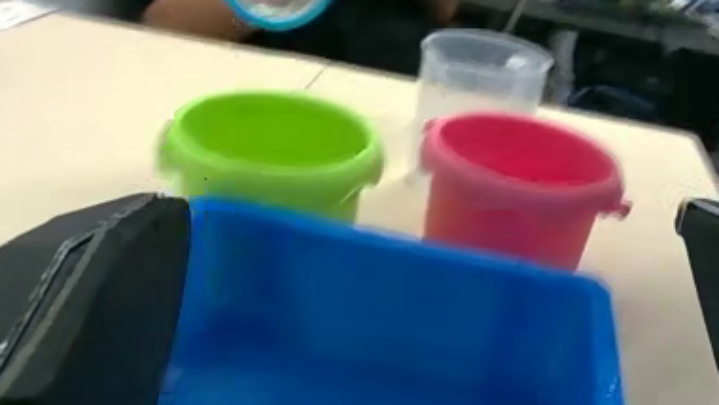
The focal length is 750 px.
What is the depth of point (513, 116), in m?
0.49
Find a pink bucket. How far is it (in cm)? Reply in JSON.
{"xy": [523, 188], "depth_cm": 39.1}
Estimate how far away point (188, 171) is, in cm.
37.3
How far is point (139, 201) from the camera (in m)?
0.08
